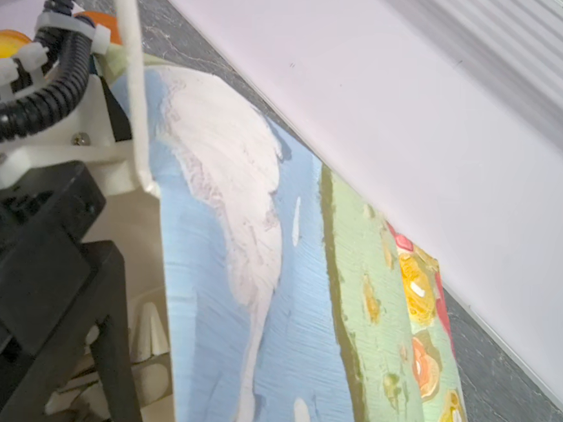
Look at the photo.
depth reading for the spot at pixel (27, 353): 8.9 centimetres.
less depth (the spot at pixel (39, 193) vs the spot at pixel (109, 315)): The spot at pixel (39, 193).
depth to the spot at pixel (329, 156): 62.0 centimetres.
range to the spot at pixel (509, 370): 52.6 centimetres.
